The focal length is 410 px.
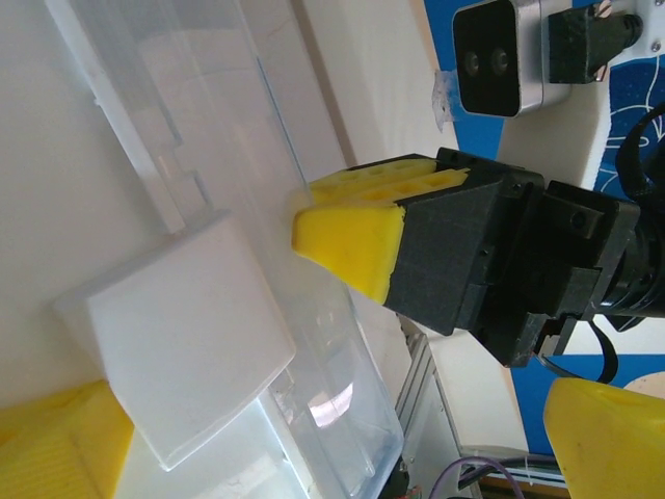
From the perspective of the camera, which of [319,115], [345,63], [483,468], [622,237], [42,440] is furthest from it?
[483,468]

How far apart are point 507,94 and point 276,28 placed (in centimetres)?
34.4

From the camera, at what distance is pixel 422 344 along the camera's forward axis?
2.287ft

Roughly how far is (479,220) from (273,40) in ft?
1.186

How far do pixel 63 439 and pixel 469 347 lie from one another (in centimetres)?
69.0

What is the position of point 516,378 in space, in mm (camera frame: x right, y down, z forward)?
(307, 217, 678)

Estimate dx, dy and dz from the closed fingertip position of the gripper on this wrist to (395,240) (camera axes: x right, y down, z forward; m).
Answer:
(0.020, -0.038, 0.047)

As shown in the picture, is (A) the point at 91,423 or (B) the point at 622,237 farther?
(B) the point at 622,237

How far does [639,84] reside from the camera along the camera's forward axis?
443mm

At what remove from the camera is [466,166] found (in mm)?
172

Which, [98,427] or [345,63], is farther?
[345,63]

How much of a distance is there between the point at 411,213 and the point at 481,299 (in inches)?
1.95

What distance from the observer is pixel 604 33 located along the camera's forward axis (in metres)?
0.137

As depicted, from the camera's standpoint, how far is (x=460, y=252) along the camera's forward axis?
0.148 m

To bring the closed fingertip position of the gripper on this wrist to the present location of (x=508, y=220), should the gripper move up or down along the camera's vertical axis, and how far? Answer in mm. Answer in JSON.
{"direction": "up", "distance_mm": 46}

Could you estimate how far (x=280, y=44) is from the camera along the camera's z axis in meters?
0.429

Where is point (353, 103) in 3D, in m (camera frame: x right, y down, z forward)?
(0.029, -0.203, 0.571)

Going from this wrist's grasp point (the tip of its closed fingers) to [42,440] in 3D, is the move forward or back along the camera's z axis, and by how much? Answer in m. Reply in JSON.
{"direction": "back", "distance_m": 0.026}

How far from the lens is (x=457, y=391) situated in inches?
29.14

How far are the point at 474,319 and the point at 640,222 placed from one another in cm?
9.8

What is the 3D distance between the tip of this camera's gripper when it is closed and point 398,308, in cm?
6.2

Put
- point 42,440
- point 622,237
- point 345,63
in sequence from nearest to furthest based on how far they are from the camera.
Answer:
1. point 42,440
2. point 622,237
3. point 345,63

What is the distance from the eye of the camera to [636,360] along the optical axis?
54.6cm

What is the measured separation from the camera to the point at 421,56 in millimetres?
513

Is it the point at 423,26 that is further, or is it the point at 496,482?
the point at 496,482

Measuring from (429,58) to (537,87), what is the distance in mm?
405

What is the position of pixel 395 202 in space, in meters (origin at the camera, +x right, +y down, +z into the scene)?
(0.022, -0.016, 0.143)
